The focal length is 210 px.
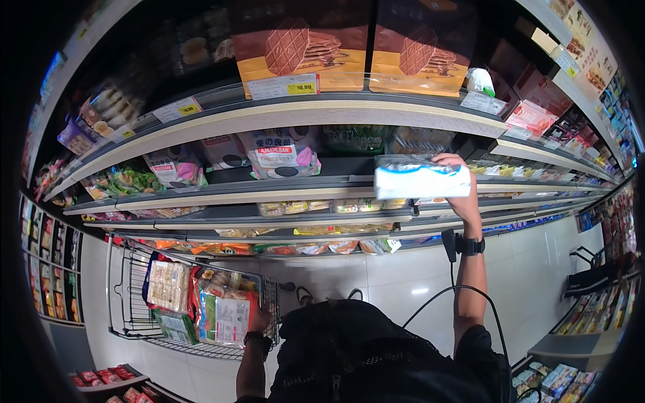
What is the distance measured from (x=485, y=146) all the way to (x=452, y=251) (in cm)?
24.4

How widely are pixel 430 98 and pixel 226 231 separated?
3.227ft

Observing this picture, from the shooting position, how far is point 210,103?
0.247m

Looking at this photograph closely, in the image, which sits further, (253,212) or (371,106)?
(253,212)

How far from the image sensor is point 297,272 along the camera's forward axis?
1436 millimetres

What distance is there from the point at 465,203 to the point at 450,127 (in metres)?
0.142

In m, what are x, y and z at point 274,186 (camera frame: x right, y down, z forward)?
(-0.156, -0.048, 0.512)

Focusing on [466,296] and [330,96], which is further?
[466,296]

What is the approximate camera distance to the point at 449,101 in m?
0.266

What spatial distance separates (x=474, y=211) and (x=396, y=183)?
0.588ft

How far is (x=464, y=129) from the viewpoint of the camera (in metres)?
0.281

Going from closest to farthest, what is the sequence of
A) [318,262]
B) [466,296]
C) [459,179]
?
[459,179] → [466,296] → [318,262]

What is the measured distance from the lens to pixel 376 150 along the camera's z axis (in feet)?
1.773

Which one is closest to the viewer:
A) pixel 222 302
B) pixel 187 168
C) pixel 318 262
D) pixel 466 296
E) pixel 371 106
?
pixel 371 106

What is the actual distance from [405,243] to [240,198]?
3.475 ft

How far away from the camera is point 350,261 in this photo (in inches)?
58.24

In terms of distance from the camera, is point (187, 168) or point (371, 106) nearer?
point (371, 106)

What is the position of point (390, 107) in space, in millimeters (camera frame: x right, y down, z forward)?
(75, -133, 252)

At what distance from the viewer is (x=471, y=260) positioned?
1.107 feet

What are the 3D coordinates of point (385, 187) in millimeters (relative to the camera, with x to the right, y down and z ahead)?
(76, -26, 307)

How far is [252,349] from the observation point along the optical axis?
43.4cm

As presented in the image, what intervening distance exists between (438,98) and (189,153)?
544 mm

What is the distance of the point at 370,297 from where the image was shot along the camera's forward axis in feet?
4.520
